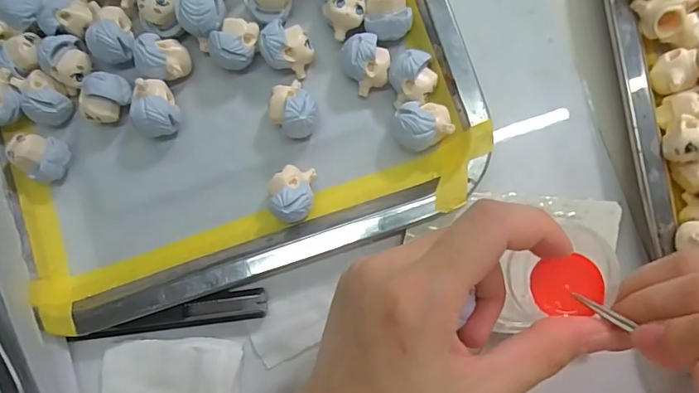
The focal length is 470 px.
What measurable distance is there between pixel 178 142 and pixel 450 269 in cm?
17.5

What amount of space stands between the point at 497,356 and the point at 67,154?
235 millimetres

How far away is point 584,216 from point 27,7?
0.307 m

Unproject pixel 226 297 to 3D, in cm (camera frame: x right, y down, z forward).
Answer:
(-6.3, 5.2, 24.1)

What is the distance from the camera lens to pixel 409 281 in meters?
0.147

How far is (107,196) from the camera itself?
253 millimetres

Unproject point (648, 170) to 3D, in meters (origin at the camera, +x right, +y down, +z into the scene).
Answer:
(0.143, -0.012, 0.223)

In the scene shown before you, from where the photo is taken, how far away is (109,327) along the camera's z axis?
9.38 inches

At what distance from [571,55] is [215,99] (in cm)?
19.2

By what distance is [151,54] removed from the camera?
235mm

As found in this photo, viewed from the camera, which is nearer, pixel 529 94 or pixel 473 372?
pixel 473 372

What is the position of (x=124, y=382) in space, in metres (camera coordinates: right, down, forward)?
(-0.118, 0.098, 0.245)

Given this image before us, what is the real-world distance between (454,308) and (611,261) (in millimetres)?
127

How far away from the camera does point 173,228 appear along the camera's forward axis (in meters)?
0.250

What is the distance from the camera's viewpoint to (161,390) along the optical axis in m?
0.242

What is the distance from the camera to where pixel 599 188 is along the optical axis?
0.242 meters

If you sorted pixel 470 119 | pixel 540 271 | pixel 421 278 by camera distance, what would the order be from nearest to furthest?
pixel 421 278
pixel 540 271
pixel 470 119

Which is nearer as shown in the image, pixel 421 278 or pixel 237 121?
pixel 421 278

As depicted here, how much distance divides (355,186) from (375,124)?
35mm

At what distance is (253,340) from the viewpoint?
0.808 ft

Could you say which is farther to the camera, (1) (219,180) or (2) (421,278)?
(1) (219,180)

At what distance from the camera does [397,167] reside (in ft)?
0.811

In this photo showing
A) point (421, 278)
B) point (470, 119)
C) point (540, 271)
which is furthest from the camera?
point (470, 119)
